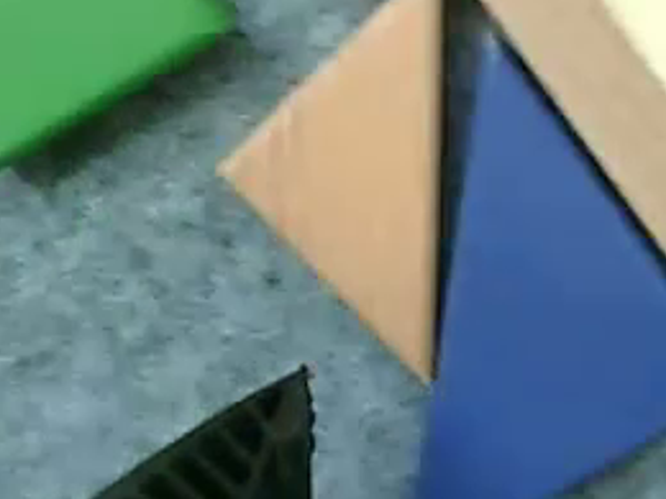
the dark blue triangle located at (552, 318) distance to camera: 129 millimeters
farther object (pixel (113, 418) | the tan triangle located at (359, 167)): pixel (113, 418)
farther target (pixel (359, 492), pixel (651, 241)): pixel (359, 492)
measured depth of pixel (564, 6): 118 millimeters
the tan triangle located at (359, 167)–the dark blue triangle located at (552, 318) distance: 27 millimeters
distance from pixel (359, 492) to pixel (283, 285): 30 millimeters
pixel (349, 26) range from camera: 130 millimeters
